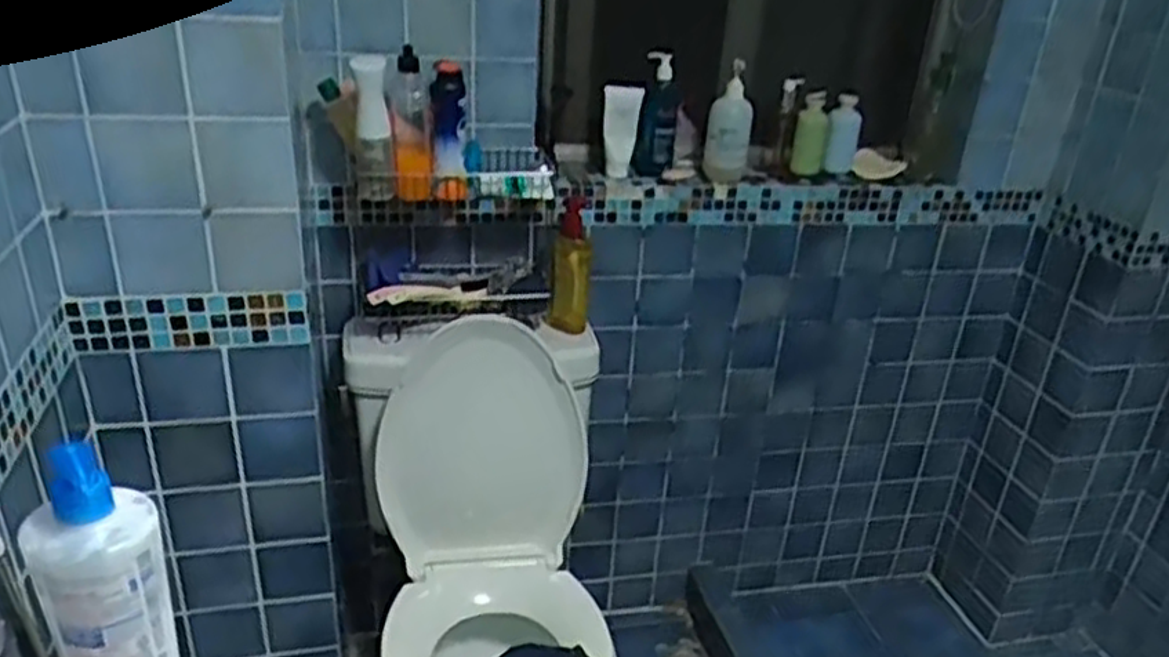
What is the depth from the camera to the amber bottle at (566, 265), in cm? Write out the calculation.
Edges: (574, 194), (567, 334)
True size parallel to the image plane ≈ 23.5 cm
Size in pixels = sqrt((574 - 567)^2 + (334 - 194)^2) = 140 px
Focal length ≈ 920 px
Distance = focal length * true size / size in pixels = 920 * 23.5 / 140 = 154.4 cm
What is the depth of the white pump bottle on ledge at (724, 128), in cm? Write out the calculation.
Edges: (738, 58), (721, 183)
True size parallel to the image plane ≈ 22.0 cm
Size in pixels = sqrt((738 - 721)^2 + (183 - 58)^2) = 126 px
Distance = focal length * true size / size in pixels = 920 * 22.0 / 126 = 160.6 cm
